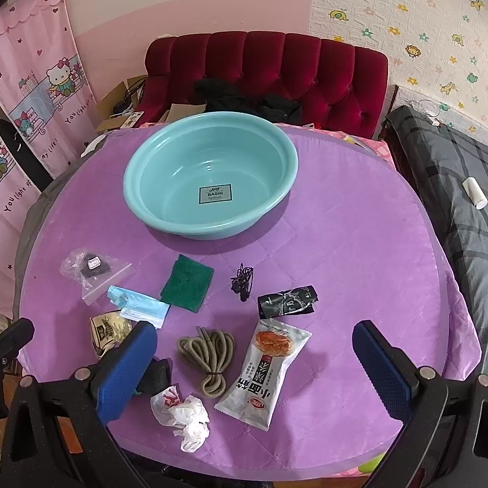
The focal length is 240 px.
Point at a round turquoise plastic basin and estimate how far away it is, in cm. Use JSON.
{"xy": [208, 175], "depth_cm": 43.6}
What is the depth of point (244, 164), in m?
0.434
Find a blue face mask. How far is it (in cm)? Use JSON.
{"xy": [137, 307], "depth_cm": 27.0}
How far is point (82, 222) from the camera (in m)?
0.387
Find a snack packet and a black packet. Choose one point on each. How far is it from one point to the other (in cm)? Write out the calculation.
Snack packet: at (251, 400), depth ≈ 25.3 cm
Black packet: at (292, 302), depth ≈ 30.6 cm
Difference across the image ≈ 12.8 cm
Depth difference = 30.6 - 25.3 = 5.3 cm
Distance = √(difference across the image² + depth difference²) = √(12.8² + 5.3²) = 13.9 cm
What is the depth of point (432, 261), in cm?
34.3
